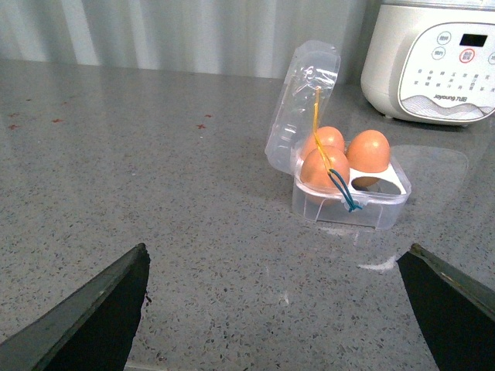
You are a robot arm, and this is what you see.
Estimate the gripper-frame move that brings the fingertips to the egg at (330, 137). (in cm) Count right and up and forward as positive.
[7.1, -3.3, 20.1]

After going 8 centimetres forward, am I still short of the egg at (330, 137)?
yes

